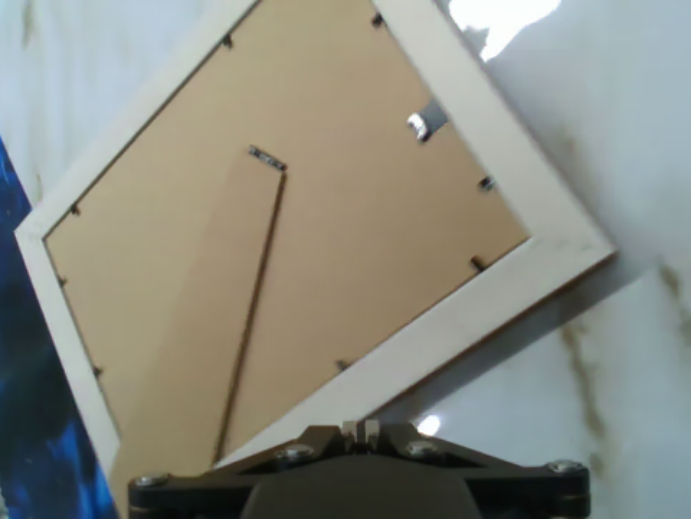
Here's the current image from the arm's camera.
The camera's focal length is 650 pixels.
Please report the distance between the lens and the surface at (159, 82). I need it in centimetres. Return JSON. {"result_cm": 44.0}
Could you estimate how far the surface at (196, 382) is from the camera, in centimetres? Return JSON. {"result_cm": 40.2}
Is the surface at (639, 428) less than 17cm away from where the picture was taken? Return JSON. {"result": false}
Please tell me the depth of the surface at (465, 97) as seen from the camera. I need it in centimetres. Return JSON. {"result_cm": 31.6}
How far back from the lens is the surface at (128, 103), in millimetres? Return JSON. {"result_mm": 458}
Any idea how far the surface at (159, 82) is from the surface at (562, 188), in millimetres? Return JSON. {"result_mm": 283}
